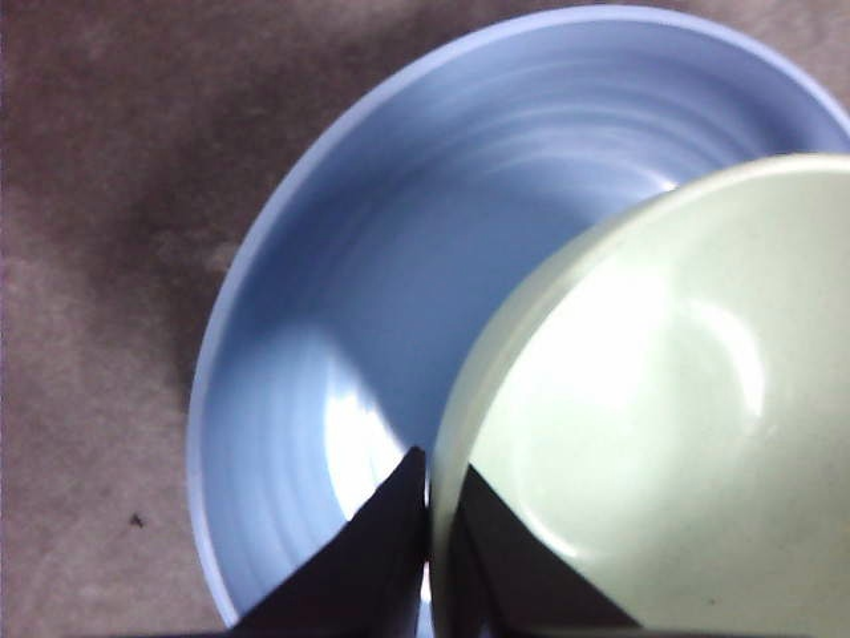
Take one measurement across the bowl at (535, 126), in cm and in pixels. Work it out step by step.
Actual span ≈ 15.7 cm
Edge pixels: (188, 445), (728, 29)
Apparent span = √((728 - 188)² + (445 - 29)²) = 682 px
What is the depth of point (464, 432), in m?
0.090
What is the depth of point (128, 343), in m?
0.146
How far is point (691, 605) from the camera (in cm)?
15.0
